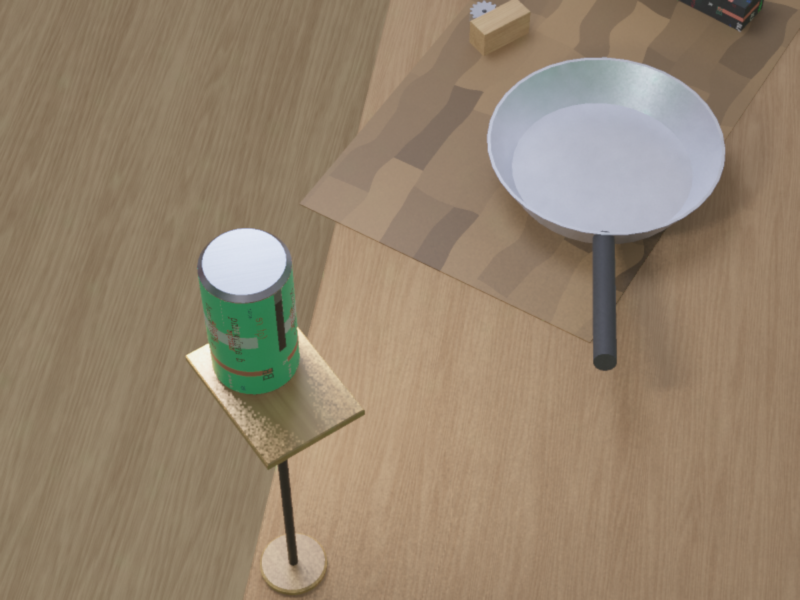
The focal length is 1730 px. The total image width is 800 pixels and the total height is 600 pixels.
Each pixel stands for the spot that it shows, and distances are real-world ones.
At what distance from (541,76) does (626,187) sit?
15.2 cm

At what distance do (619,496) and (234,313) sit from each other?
20.00 inches

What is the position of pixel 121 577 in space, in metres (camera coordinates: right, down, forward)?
(-0.408, 0.406, 2.539)

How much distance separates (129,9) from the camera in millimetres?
3248

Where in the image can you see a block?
(499,27)

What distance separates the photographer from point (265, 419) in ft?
4.173

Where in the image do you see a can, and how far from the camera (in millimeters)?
[249,310], 1196 millimeters

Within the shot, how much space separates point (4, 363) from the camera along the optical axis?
276.7cm

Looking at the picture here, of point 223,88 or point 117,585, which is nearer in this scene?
point 117,585

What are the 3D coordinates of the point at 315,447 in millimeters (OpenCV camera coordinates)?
(-78, 136, 1595)

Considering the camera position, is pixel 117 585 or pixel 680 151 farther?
pixel 117 585

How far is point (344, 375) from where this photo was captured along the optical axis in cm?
164.3

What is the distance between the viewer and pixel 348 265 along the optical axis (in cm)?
172.2

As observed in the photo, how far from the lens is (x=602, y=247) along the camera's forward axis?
1.671m

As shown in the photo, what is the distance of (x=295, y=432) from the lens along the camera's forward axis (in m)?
1.265

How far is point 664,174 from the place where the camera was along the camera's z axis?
1.784 m

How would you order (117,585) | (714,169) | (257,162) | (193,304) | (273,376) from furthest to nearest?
(257,162), (193,304), (117,585), (714,169), (273,376)

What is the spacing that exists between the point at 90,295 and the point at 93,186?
0.236m

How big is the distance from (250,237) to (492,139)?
593 mm
